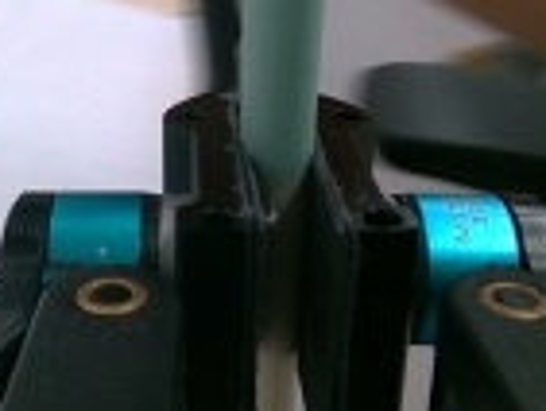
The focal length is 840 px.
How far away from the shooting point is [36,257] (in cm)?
7.9

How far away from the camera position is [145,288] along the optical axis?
0.235 ft

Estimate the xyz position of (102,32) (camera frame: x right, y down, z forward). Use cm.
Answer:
(-10.2, -10.3, 49.0)

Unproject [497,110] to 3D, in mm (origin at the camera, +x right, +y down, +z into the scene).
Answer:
(104, -45, 405)

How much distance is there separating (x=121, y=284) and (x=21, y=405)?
1.6 cm

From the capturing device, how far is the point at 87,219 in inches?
3.22

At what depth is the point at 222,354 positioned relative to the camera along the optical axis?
0.265 feet

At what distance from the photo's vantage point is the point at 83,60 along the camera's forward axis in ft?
1.493

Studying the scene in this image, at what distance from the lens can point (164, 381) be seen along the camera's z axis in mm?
62

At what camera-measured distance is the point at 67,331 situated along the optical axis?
0.214 feet

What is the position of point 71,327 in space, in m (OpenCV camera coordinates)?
(-0.016, 0.009, 0.066)

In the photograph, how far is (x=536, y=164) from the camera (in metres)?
0.376

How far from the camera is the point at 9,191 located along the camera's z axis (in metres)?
0.342
